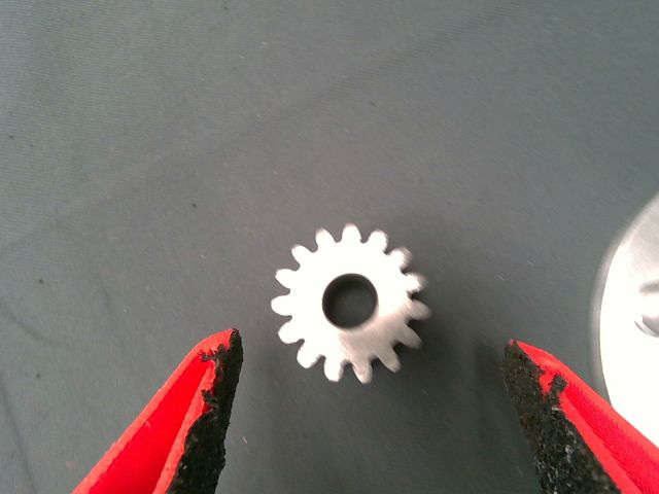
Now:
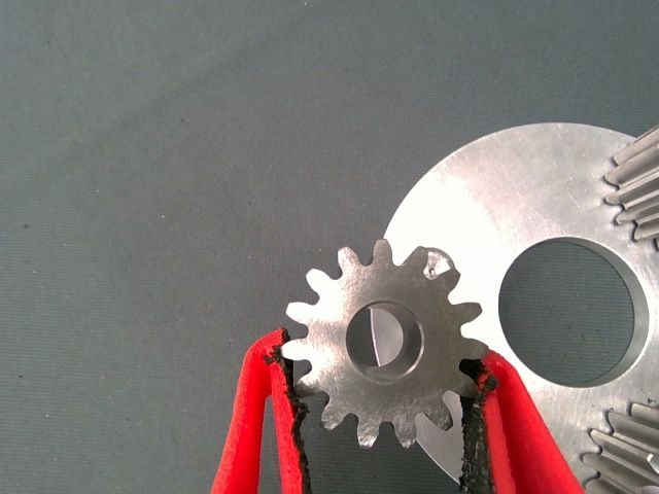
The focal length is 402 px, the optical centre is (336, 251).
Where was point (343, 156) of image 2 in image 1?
[565, 159]
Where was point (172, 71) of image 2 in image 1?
[366, 48]
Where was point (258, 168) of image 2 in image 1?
[467, 163]
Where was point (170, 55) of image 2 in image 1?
[364, 30]
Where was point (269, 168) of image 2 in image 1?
[479, 164]
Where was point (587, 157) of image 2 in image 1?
out of view
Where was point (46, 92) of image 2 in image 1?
[225, 60]
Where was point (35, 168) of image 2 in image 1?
[210, 141]
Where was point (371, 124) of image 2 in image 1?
[598, 125]
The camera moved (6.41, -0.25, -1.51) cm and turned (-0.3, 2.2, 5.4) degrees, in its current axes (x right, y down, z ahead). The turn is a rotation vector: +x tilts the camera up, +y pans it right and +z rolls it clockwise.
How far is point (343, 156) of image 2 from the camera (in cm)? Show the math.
Match in image 1: (565, 159)
Lens distortion: small
Corrected for the turn = (565, 159) rotated by (0.3, -2.2, -5.4) degrees = (536, 139)
Disparity in x = 536 - 343 = 193 px
Pixels from centre = 536 - 336 = 200 px
Depth = (focal length * move right - pixels from centre * move ahead) / disparity = (402 * 6.41 - 200 * (-1.51)) / 193 = (2576.82 - (-302)) / 193 = 2878.82 / 193 = 14.9 cm
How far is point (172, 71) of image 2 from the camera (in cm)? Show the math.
Match in image 1: (366, 48)
Lens distortion: small
Corrected for the turn = (366, 48) rotated by (0.3, -2.2, -5.4) degrees = (331, 44)
Disparity in x = 331 - 172 = 159 px
Pixels from centre = 331 - 336 = -5 px
Depth = (focal length * move right - pixels from centre * move ahead) / disparity = (402 * 6.41 - (-5) * (-1.51)) / 159 = (2576.82 - 7.55) / 159 = 2569.27 / 159 = 16.2 cm
